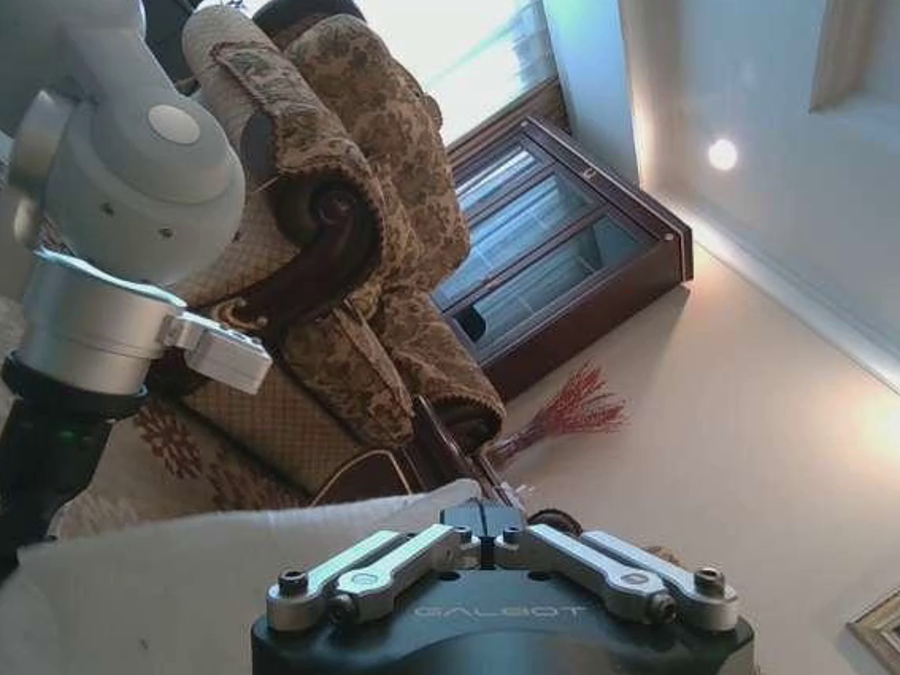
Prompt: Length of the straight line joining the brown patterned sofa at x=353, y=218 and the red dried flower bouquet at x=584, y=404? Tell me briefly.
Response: That's roughly 89.8 inches.

